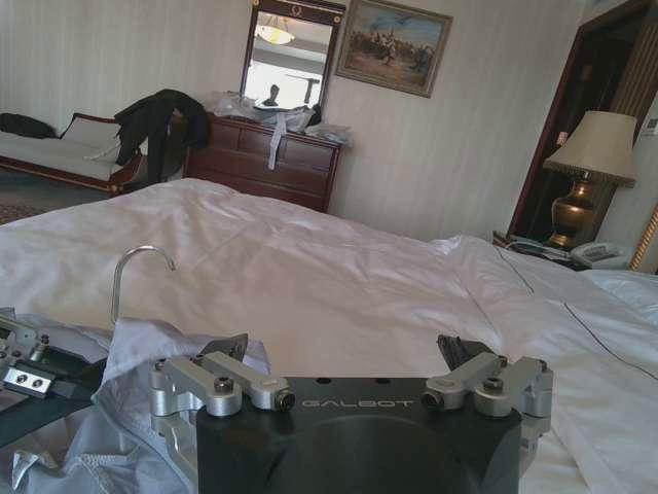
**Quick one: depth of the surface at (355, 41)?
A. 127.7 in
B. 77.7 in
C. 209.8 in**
A

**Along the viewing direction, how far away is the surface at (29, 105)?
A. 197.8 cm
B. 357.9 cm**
B

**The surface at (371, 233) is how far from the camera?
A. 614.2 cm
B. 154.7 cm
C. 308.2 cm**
B

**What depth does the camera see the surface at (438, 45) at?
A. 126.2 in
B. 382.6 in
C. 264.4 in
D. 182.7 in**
A

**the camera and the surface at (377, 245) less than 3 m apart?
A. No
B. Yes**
B

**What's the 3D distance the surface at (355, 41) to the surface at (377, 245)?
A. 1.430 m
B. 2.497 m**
B

